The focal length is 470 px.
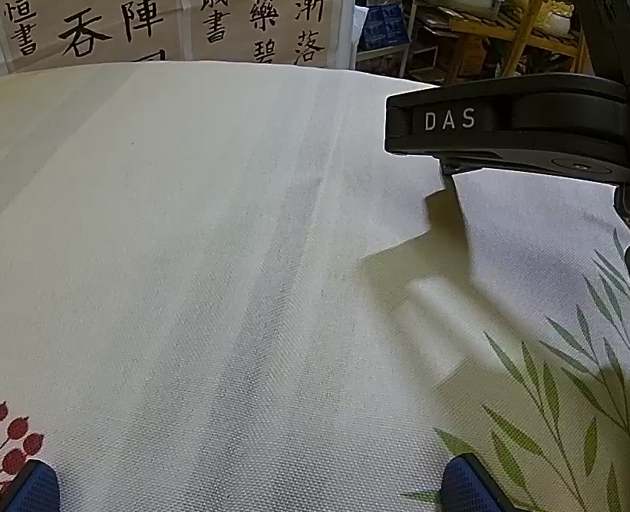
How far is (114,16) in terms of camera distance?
1.926ft

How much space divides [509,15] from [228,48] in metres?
0.692

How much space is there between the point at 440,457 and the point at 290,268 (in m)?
0.078

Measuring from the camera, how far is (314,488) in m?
0.106

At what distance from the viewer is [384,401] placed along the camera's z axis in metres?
0.126

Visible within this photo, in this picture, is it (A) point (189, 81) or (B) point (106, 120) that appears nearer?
(B) point (106, 120)

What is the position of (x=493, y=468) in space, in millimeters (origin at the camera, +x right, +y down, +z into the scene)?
(51, 56, 114)

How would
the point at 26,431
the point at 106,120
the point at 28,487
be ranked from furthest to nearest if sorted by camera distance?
the point at 106,120, the point at 26,431, the point at 28,487

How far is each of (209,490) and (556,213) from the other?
19.0 cm

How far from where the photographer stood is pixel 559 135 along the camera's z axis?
3.92 inches

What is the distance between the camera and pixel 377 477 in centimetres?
11.0

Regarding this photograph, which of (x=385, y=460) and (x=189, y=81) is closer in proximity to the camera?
(x=385, y=460)

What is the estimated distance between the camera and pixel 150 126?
22.1cm

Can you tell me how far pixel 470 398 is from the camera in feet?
0.424

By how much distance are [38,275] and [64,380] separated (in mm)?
48

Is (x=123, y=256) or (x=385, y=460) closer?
(x=385, y=460)

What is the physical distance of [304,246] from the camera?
166 millimetres

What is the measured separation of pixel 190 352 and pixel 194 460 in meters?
0.033

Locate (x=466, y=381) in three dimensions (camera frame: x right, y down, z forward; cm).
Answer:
(4.7, 3.6, 13.3)

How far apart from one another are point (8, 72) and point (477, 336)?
67.1 centimetres

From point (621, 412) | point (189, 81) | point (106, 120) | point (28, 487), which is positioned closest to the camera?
point (28, 487)

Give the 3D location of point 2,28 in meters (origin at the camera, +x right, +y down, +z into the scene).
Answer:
(-0.398, -0.334, 0.481)

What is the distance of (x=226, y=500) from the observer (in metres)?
0.101
